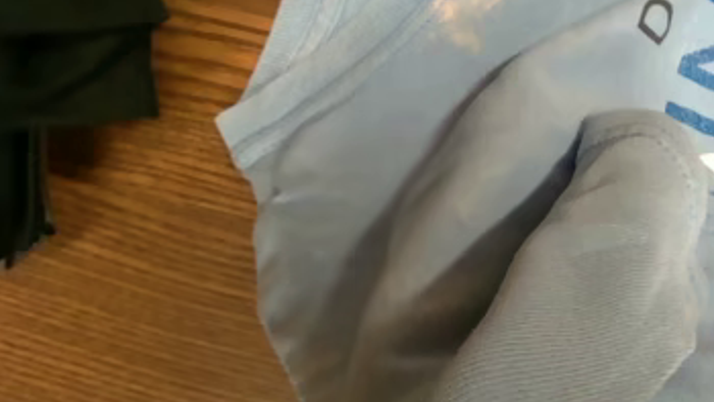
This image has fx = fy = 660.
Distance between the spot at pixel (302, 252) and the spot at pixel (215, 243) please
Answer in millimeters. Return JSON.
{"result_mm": 32}
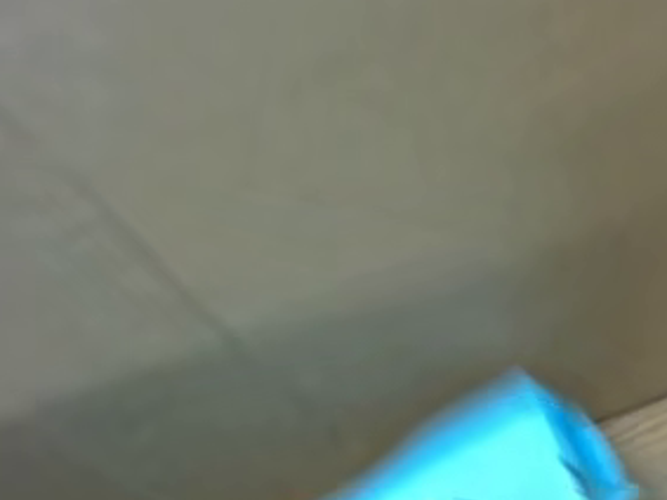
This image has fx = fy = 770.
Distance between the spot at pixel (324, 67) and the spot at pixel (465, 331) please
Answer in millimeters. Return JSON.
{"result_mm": 207}
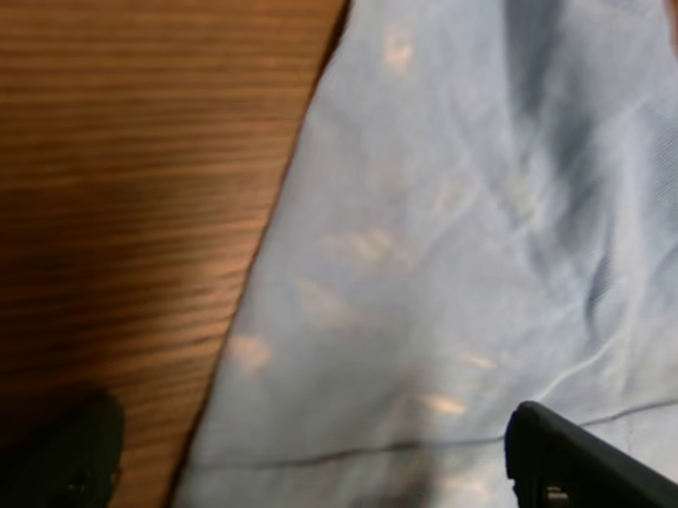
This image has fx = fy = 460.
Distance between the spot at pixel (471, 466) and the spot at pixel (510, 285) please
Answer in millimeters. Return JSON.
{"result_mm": 54}
